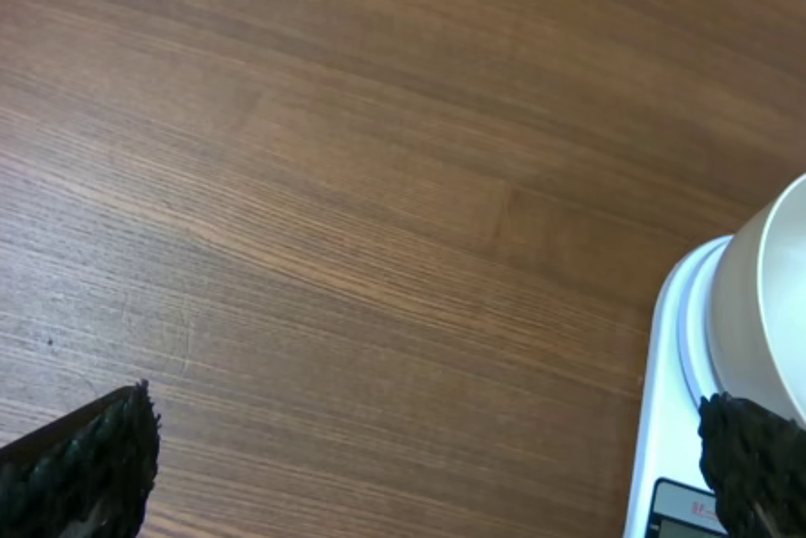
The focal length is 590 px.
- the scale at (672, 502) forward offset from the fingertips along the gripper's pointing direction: 13.1 cm
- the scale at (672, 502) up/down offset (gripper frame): Down: 18.9 cm
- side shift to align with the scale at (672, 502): Right: 11.7 cm
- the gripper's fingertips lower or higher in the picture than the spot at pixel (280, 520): Higher
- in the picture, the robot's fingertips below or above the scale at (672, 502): Above
